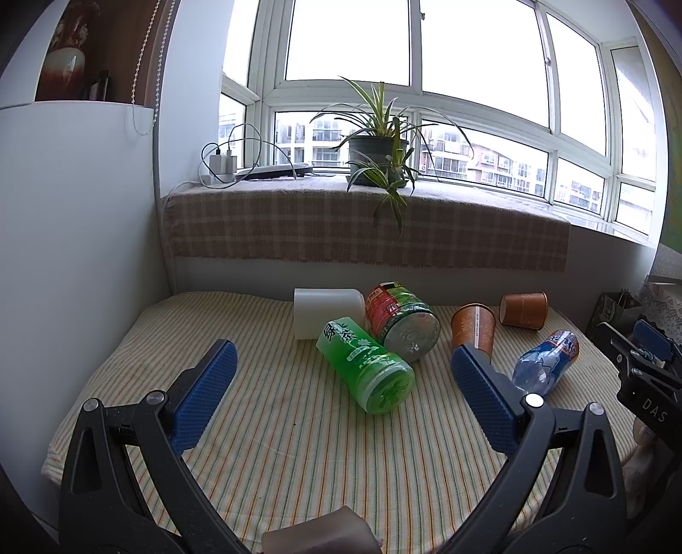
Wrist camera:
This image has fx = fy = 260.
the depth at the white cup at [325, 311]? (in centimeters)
Maybe 34.0 cm.
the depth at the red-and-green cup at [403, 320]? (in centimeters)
Maybe 29.9 cm.
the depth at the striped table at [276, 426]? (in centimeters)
Maybe 23.0 cm.
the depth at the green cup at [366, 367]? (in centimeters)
Maybe 24.3 cm.
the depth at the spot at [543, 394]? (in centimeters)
Maybe 21.8 cm.
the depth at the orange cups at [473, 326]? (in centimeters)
Maybe 31.1 cm.
